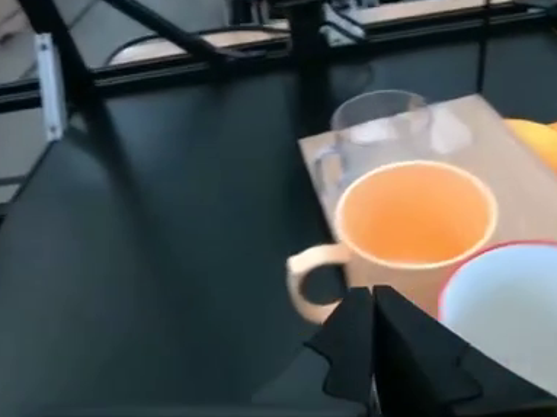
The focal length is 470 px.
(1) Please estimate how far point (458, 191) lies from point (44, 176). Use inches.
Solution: 21.2in
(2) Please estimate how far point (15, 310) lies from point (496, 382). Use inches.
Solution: 19.1in
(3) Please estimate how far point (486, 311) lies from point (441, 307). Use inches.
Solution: 1.0in
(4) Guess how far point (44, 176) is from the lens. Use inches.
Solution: 24.6in
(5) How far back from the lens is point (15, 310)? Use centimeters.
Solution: 45.4cm
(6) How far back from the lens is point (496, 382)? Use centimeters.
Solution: 5.9cm
